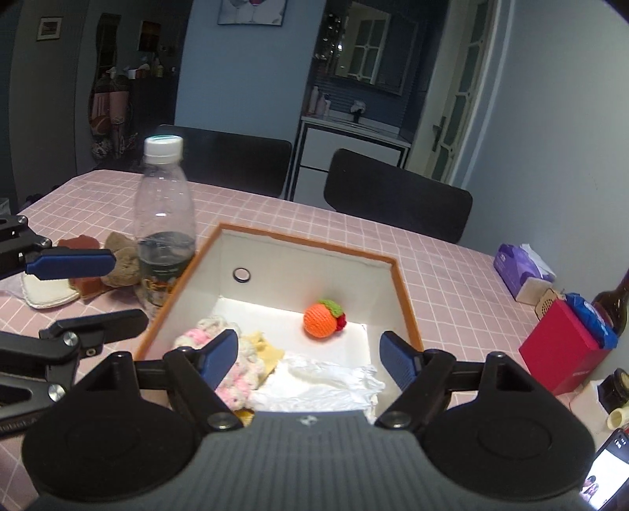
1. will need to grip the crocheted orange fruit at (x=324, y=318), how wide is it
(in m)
Approx. 0.050 meters
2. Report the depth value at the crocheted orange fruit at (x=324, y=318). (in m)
Approx. 0.339 meters
